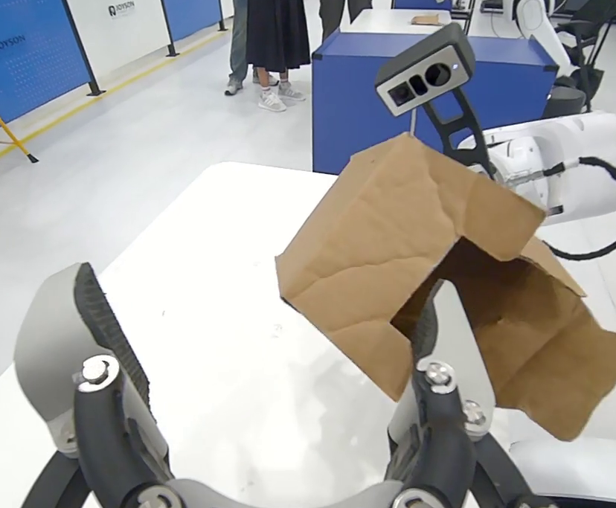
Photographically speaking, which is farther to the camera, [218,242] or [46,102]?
[46,102]

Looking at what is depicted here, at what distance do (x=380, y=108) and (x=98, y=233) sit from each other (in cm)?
143.7

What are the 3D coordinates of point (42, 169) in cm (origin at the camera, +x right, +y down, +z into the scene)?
(-174.1, -56.1, 222.6)

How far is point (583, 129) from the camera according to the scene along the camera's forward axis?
360 mm

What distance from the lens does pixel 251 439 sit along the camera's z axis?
0.357m

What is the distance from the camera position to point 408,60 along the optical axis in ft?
0.877

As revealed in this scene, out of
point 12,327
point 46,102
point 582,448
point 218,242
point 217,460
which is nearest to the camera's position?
point 217,460

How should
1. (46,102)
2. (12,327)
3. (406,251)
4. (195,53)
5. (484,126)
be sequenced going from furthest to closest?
(195,53)
(46,102)
(12,327)
(484,126)
(406,251)

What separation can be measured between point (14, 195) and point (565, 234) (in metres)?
2.976

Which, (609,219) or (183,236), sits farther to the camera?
(609,219)

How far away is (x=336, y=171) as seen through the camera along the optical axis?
3.957 ft

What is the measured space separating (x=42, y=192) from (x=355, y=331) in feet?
8.249

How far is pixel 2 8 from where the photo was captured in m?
2.349

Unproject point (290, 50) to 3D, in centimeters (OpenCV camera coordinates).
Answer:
(-12.7, -145.9, 263.6)

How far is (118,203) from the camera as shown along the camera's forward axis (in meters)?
1.900

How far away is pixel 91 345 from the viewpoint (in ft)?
0.245

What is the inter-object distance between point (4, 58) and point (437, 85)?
3433 millimetres

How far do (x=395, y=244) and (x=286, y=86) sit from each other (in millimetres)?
3221

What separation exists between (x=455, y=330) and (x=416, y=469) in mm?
45

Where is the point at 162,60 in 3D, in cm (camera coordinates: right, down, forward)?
(-163.8, -218.6, 401.3)

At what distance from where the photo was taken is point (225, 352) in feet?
1.443

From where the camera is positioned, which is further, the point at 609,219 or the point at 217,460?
the point at 609,219

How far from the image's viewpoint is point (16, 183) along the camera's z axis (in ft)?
6.899
